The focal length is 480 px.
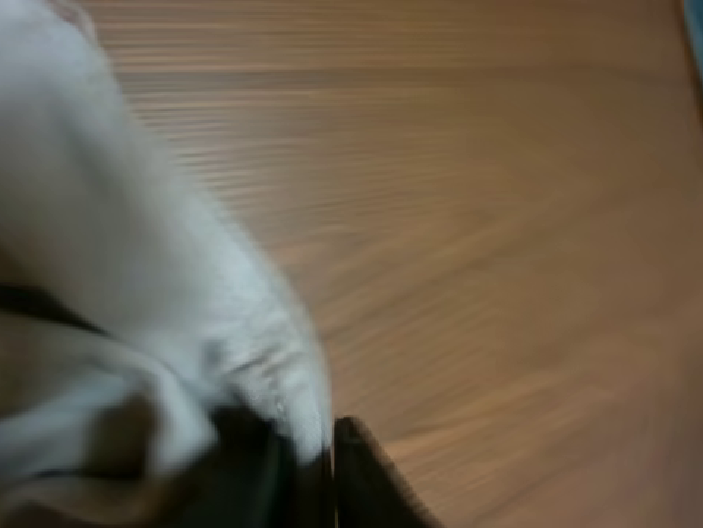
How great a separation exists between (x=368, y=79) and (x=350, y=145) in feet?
0.13

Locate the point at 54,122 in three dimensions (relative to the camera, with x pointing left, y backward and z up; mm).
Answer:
(111, -168, 53)

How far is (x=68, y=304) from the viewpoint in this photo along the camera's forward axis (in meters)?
0.18

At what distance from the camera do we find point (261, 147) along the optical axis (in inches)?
9.20

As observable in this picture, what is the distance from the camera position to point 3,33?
15.3cm

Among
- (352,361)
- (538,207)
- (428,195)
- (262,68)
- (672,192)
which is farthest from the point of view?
(672,192)

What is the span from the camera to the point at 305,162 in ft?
0.81

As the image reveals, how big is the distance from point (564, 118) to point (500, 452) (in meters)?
0.24

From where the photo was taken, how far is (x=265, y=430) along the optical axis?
3.20 inches

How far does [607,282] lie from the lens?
0.39 meters

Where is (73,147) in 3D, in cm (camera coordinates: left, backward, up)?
(10.7, -17.4, 4.5)

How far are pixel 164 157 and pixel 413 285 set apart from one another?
0.510ft

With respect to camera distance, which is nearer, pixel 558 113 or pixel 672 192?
pixel 558 113

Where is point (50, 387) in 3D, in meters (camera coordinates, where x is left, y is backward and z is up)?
(0.115, -0.172, -0.047)

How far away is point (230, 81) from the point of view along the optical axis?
225mm

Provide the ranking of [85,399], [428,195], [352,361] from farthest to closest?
1. [428,195]
2. [352,361]
3. [85,399]

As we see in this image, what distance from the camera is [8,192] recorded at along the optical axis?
0.552ft

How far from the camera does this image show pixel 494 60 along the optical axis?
1.048 ft

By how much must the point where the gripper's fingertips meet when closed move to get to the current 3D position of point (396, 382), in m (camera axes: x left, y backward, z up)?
(-0.035, -0.185, -0.034)

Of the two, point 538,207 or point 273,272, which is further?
point 538,207

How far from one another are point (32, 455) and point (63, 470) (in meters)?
0.01

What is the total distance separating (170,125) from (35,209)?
6.9cm

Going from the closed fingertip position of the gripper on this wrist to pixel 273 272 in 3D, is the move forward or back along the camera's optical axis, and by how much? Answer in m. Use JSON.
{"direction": "forward", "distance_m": 0.142}

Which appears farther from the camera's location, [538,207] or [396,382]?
[538,207]

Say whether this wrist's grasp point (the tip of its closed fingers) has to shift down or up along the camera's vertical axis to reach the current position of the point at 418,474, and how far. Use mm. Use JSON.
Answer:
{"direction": "down", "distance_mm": 92}

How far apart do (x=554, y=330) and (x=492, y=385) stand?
70 millimetres

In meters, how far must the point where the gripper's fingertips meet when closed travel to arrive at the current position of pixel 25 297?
0.15
